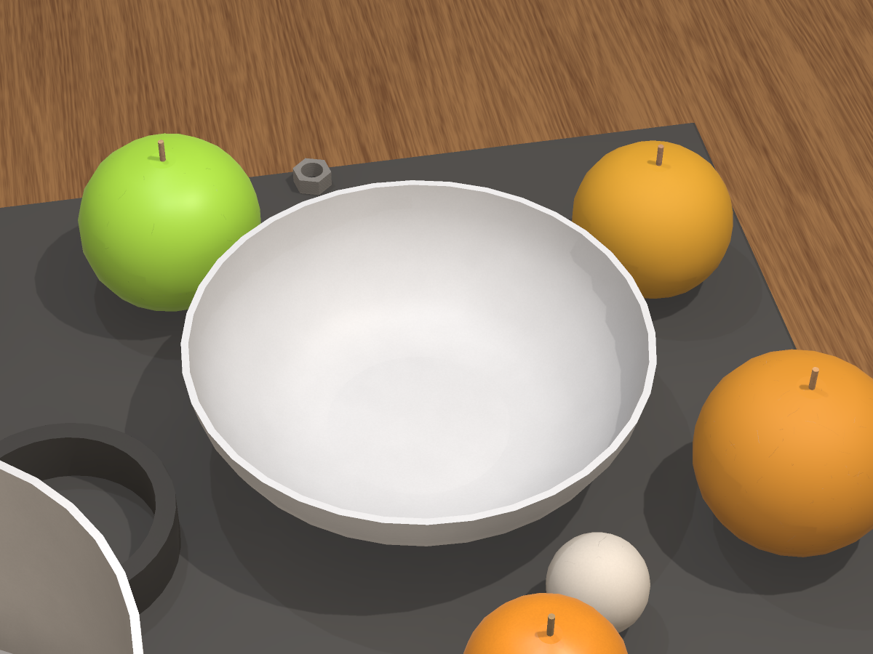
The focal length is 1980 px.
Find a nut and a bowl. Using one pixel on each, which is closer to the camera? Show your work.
Nut: pixel (310, 171), depth ~ 94.5 cm
Bowl: pixel (418, 360), depth ~ 85.8 cm
Depths: 85.8 < 94.5
Closer to the camera: bowl
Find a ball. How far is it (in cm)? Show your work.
Location: (602, 576)
Edge pixels: (558, 551), (647, 600)
Size in the image = sqrt((647 - 558)**2 + (600 - 551)**2) = 102 px
Physical size ~ 3.8 cm
Distance from the camera = focal length * physical size / size in the image = 1980 * 3.8 / 102 = 73.8 cm
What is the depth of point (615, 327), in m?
0.828
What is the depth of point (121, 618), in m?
0.655
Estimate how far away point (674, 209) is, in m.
0.845
